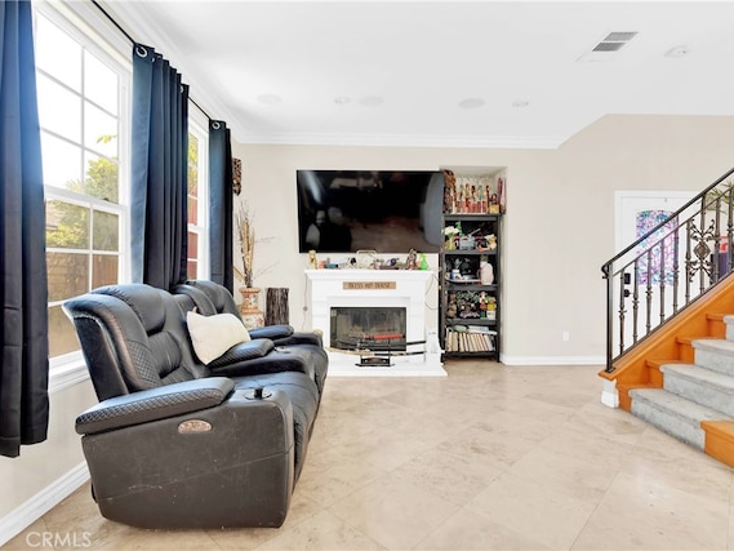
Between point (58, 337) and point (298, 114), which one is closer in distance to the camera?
point (58, 337)

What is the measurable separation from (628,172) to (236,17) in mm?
4651

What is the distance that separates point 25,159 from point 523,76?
3.40 m

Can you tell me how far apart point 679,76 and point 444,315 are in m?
3.20

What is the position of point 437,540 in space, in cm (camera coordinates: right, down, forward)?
(29, 107, 155)

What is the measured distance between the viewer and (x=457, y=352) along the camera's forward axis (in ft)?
15.9

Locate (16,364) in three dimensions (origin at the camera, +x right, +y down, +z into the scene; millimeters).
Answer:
(-1341, 340, 1461)

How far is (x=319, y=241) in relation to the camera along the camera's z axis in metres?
4.56

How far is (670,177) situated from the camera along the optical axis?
4739mm

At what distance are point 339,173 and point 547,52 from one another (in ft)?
7.83

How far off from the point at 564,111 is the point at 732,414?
2.96 m

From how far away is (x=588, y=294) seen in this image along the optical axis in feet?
15.5

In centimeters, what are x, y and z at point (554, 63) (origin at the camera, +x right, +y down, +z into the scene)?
(147, -166, 303)

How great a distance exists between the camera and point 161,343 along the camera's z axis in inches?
79.0

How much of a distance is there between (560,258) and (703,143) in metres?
2.24

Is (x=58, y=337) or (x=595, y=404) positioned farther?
(x=595, y=404)

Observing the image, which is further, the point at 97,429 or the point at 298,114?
the point at 298,114

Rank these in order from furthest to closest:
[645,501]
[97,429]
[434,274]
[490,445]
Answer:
[434,274] → [490,445] → [645,501] → [97,429]

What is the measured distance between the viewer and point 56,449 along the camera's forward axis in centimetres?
182

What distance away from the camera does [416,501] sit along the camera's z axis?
182 centimetres

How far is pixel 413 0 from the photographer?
2.33 metres

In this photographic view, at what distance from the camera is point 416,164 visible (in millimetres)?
4648

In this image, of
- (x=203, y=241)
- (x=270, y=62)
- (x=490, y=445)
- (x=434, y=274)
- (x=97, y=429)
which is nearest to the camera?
(x=97, y=429)
